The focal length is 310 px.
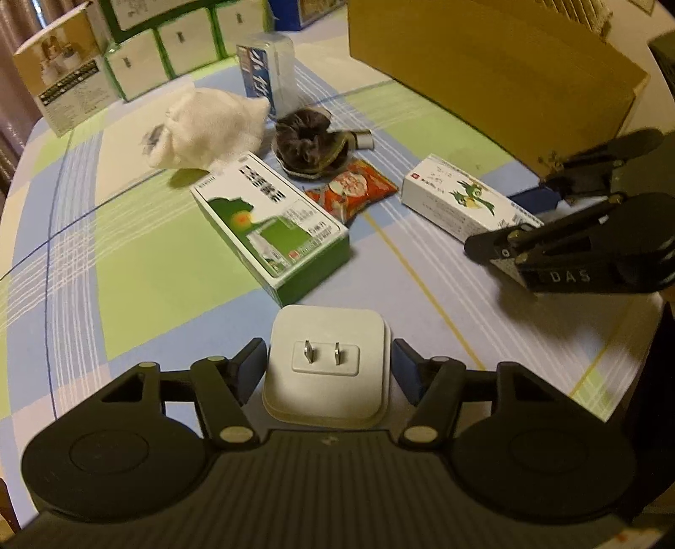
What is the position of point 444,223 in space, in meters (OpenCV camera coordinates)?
(0.081, -0.032, 0.210)

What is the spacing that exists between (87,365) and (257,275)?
0.156m

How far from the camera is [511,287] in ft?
0.633

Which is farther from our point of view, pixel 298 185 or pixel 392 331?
pixel 298 185

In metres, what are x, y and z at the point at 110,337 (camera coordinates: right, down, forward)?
(-0.163, 0.052, 0.190)

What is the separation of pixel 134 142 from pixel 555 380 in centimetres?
46.8

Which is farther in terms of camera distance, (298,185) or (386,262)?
(298,185)

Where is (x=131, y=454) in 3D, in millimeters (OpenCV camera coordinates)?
(-40, 38, 46)

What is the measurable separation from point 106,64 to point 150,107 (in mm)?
112

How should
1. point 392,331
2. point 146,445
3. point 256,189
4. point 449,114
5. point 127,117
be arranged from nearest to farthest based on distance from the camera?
point 146,445
point 392,331
point 256,189
point 449,114
point 127,117

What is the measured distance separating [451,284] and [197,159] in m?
0.221

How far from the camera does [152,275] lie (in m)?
0.215

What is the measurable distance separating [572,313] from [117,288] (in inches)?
13.75

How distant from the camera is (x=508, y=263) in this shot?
0.559 ft

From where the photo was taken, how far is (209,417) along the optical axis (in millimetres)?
66

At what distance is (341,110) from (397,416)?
0.942 feet

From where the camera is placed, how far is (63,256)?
23.2 cm

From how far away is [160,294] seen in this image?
206mm

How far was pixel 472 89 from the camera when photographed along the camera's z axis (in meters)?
0.249

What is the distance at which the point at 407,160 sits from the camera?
259 mm

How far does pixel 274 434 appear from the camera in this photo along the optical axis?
61mm

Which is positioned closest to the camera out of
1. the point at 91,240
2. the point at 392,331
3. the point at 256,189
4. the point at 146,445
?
the point at 146,445
